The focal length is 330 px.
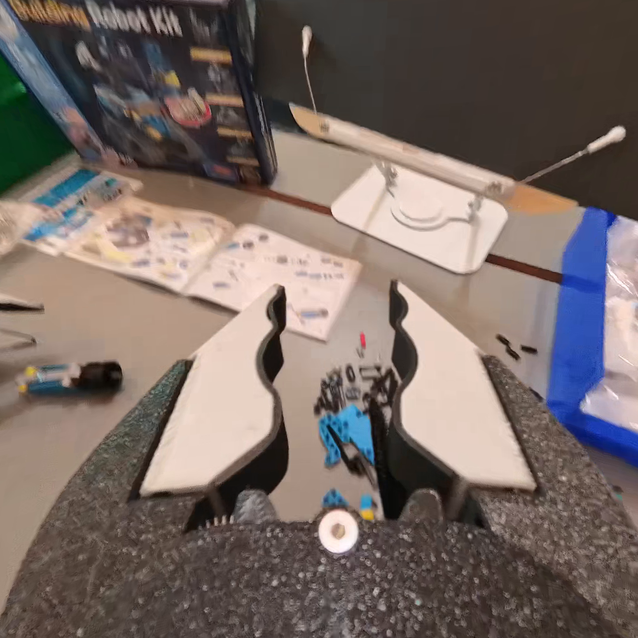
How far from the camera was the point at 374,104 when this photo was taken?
1.094 feet

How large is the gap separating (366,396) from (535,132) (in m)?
0.28

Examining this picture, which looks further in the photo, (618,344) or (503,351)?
(503,351)

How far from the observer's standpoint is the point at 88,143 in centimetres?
54.4

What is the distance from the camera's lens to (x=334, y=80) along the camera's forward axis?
1.139 ft

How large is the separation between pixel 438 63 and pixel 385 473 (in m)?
0.36

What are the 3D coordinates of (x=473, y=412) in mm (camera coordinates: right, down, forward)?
(36, 22, 73)

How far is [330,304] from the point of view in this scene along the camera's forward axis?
1.285ft

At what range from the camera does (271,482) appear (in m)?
0.07

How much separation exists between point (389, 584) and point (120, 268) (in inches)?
18.48

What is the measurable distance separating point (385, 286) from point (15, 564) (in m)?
0.41

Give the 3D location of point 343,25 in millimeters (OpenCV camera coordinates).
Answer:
(26, -284, 321)

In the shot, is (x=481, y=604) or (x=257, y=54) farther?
(x=257, y=54)

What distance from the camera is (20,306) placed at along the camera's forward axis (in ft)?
1.08

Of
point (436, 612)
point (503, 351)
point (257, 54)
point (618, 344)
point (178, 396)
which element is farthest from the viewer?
point (257, 54)

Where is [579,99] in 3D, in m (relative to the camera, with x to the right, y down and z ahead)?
(0.205, -0.171, 0.245)

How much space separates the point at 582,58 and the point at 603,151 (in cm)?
7.0

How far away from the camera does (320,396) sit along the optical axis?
323mm

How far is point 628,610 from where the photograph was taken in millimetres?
43

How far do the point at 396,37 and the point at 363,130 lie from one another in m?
0.08

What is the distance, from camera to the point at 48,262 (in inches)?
17.69

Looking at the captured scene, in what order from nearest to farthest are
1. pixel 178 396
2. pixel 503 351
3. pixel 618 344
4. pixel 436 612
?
pixel 436 612 → pixel 178 396 → pixel 618 344 → pixel 503 351

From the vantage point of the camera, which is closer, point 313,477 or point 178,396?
point 178,396
